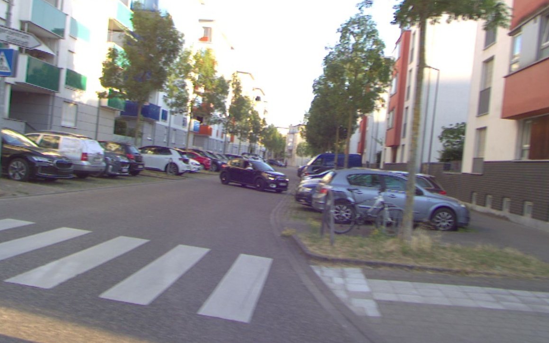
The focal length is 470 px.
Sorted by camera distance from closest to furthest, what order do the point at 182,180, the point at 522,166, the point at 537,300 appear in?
1. the point at 537,300
2. the point at 522,166
3. the point at 182,180

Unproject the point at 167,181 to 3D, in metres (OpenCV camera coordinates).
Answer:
(-5.07, 0.44, 21.80)

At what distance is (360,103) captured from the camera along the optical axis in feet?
81.2

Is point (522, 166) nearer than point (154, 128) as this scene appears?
Yes

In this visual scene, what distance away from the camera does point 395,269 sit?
7.21 m

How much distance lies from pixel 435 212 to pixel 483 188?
7873 millimetres

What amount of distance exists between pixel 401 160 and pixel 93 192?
27984 millimetres

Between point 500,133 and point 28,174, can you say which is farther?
point 500,133

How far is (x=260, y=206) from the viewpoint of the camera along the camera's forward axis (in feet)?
52.3

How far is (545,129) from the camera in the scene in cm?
1458

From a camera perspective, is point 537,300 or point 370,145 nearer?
point 537,300

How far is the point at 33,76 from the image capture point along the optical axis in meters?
22.1

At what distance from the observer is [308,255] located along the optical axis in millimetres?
7586

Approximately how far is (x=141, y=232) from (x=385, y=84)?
18.0 meters

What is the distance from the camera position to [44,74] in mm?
22965

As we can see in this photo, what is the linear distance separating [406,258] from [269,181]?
15.6m

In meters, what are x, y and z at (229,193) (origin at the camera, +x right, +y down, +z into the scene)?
(-1.95, 0.90, 19.98)

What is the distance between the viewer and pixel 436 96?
34.0m

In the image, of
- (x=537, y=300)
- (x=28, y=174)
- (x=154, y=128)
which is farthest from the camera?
(x=154, y=128)

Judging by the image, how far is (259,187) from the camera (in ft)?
75.9

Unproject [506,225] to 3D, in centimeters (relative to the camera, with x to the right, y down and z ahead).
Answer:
(709, 160, 1477)

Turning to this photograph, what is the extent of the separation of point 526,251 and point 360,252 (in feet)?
13.4

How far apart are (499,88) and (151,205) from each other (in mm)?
13948
